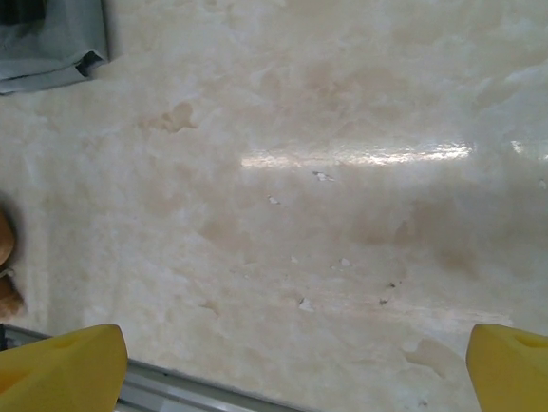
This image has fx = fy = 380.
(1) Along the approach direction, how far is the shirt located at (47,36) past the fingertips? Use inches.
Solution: 14.2
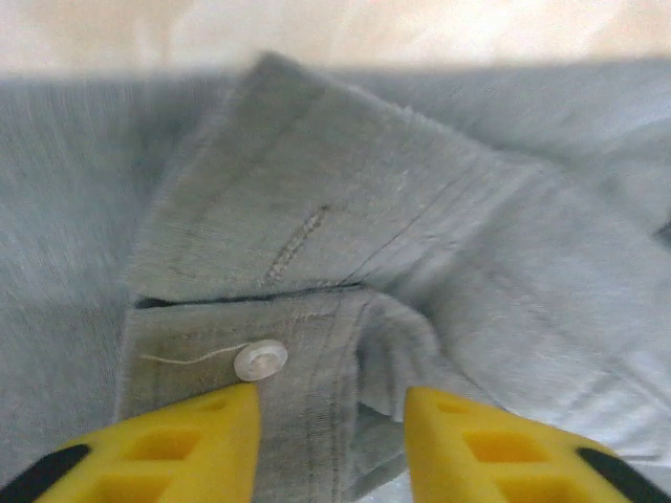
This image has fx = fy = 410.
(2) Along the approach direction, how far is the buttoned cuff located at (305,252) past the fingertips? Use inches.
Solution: 0.5
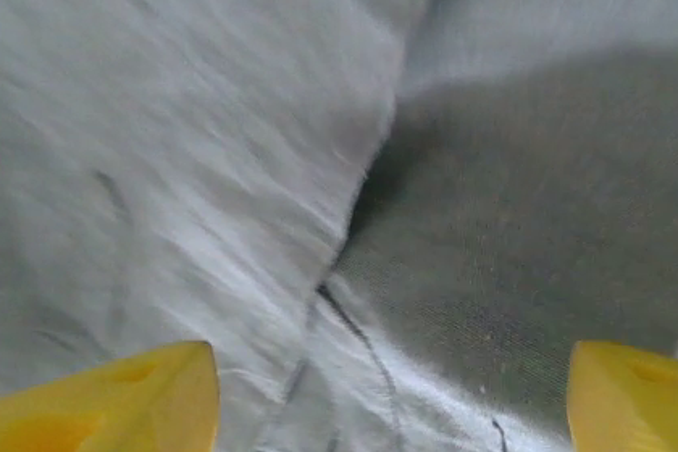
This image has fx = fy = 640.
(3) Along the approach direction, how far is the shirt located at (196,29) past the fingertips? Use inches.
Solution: 3.3
